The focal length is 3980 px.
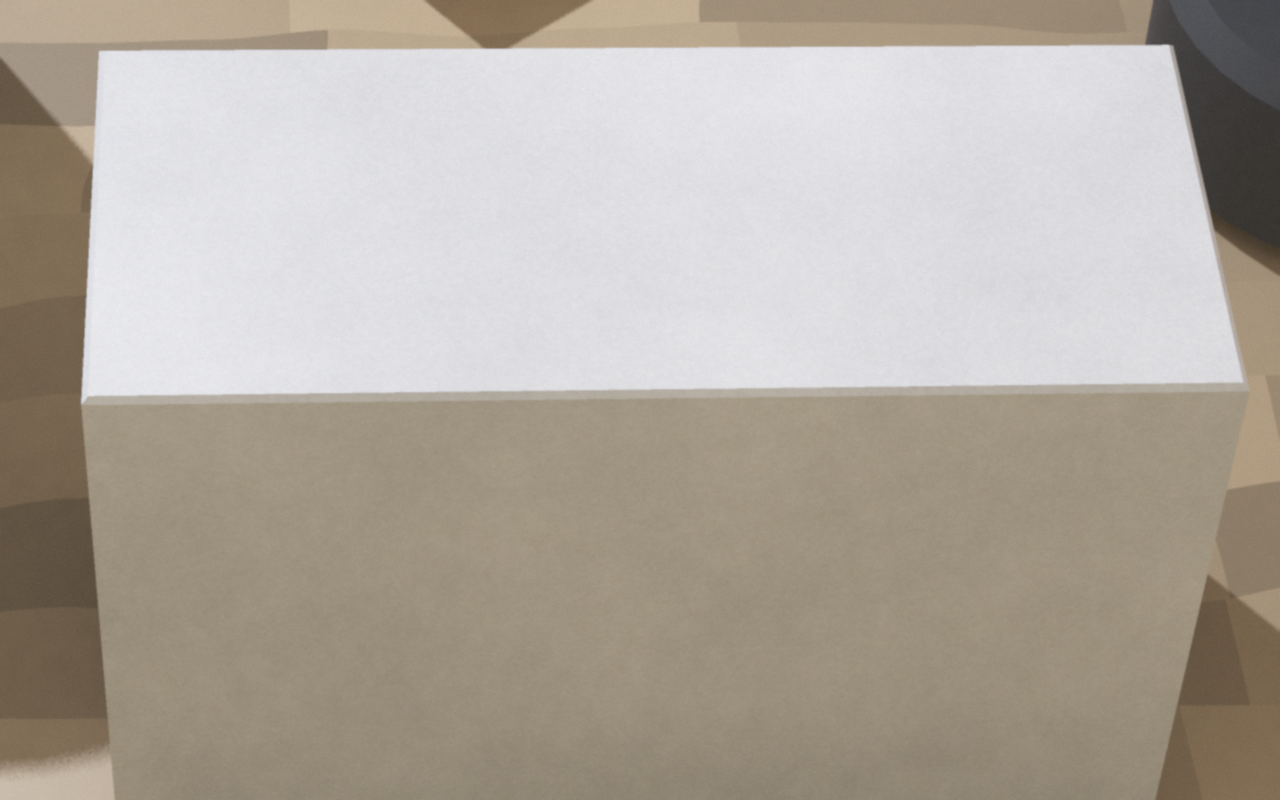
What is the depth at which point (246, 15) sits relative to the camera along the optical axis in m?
0.660

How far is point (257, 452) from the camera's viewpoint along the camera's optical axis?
0.489 meters

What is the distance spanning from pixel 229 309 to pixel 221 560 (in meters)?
0.034

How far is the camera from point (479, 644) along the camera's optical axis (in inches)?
20.41

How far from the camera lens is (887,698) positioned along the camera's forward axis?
1.744 ft

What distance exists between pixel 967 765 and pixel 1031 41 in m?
0.165

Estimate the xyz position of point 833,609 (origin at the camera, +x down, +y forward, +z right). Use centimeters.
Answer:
(2.7, 51.7, 2.5)

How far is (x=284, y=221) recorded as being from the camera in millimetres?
502

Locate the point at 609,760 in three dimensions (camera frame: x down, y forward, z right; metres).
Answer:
(0.049, 0.538, -0.004)

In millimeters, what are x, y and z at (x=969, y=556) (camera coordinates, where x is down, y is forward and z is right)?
(20, 511, 42)

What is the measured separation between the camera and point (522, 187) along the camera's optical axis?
50.9cm

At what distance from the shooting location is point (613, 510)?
0.500m

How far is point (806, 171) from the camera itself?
51.3 cm

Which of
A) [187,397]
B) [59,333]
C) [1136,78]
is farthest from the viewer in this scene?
[59,333]

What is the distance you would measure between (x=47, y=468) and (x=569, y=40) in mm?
125

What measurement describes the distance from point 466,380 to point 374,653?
0.050 m

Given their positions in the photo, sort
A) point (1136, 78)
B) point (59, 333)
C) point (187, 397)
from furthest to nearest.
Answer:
1. point (59, 333)
2. point (1136, 78)
3. point (187, 397)

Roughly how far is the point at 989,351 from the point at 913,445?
0.015m

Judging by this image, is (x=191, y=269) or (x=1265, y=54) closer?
(x=191, y=269)

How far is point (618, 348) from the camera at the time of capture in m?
0.490

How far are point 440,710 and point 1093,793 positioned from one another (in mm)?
93

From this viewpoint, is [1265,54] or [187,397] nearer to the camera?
[187,397]

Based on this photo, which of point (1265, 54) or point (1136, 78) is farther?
point (1265, 54)
